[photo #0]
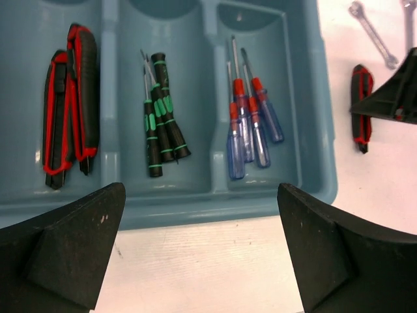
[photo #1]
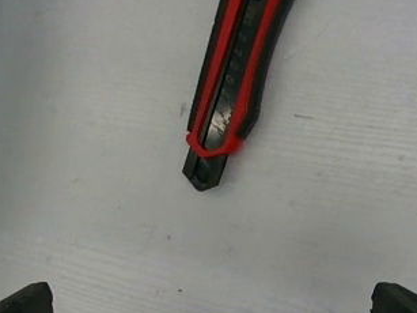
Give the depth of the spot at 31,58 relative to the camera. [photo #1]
0.309 m

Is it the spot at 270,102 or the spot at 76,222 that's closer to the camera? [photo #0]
the spot at 76,222

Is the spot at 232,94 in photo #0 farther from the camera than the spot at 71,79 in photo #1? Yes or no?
yes

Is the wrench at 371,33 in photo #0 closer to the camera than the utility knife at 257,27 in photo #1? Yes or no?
no

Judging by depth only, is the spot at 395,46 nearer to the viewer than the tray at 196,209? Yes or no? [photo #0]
no

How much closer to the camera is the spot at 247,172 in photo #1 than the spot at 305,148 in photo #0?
0.048 m

